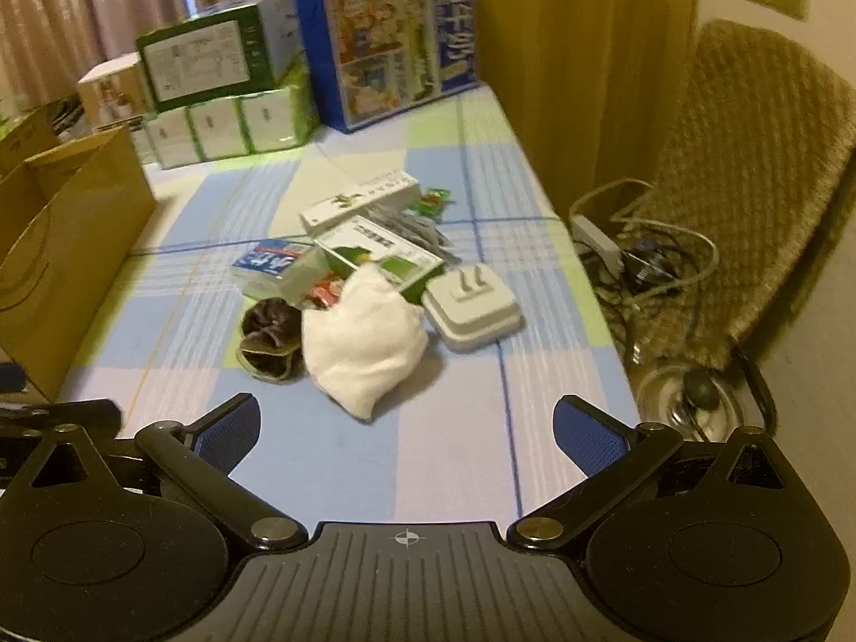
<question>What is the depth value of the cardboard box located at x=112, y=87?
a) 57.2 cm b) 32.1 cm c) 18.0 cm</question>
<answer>a) 57.2 cm</answer>
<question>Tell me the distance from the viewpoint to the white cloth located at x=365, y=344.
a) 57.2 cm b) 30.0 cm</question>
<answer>b) 30.0 cm</answer>
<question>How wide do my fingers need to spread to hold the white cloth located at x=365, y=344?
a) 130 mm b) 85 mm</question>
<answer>b) 85 mm</answer>
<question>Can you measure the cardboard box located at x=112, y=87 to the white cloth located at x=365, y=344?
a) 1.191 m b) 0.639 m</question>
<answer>b) 0.639 m</answer>
